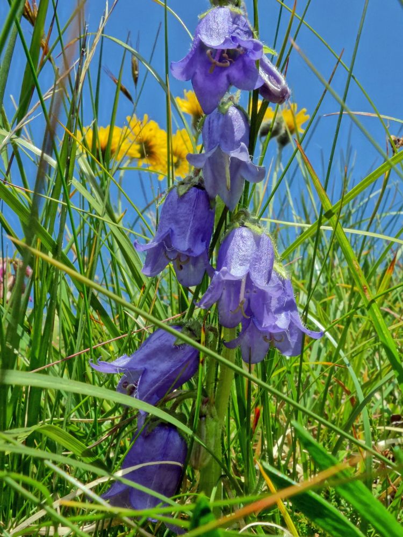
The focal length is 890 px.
How wide is the flower stem at (x=218, y=421), for grasping purposes? Tell me briefly. About 4 millimetres, judging by the image.
What distance separates the purple bell flower at (x=153, y=367) from the camera? Tell me briefly. Estimated at 238 millimetres.
Length of the purple bell flower at (x=153, y=367) (longest side)? Answer in a sentence. My estimate is 28 millimetres.
gripper aperture needed for the purple bell flower at (x=153, y=367)? Answer in a sentence. My estimate is 16 millimetres.
What is the true 3D distance from the flower stem at (x=218, y=421) to the purple bell flower at (x=153, y=367)? Answer in a sentence. They're about 23 millimetres apart.
